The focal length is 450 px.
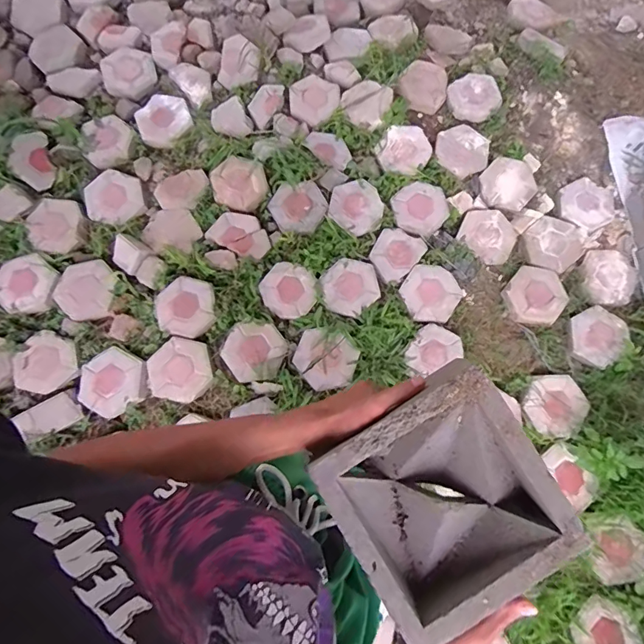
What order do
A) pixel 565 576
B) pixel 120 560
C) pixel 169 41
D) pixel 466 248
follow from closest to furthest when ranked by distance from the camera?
pixel 120 560 → pixel 565 576 → pixel 466 248 → pixel 169 41

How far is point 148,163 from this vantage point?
1677 millimetres

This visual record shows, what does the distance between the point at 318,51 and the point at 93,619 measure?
6.472 feet

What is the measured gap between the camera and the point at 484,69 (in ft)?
5.439

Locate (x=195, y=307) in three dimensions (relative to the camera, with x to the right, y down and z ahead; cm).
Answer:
(-42.0, -5.3, 153.2)

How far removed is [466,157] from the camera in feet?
5.278

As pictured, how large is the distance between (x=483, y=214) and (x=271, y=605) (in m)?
1.500

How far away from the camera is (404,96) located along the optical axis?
163.5cm

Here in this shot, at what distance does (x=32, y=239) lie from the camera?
158.9cm

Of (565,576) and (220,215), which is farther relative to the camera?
(220,215)

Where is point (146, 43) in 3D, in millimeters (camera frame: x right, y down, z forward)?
(-695, -1108, 1743)

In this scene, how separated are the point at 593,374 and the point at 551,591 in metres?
0.662

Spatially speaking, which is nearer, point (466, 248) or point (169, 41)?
point (466, 248)

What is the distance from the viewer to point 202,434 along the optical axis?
45.5 centimetres

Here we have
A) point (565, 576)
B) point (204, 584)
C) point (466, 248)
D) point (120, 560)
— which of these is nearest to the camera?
point (120, 560)

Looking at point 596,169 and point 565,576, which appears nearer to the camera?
point 565,576

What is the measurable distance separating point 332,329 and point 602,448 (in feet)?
2.874

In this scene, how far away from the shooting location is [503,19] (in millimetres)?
1791

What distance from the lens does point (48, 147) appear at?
1619 millimetres

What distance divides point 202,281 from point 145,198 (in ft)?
1.305

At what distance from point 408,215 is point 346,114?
0.465 metres

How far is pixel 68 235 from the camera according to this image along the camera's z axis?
161.7 centimetres

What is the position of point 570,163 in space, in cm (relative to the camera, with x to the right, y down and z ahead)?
(96.2, -61.3, 163.1)
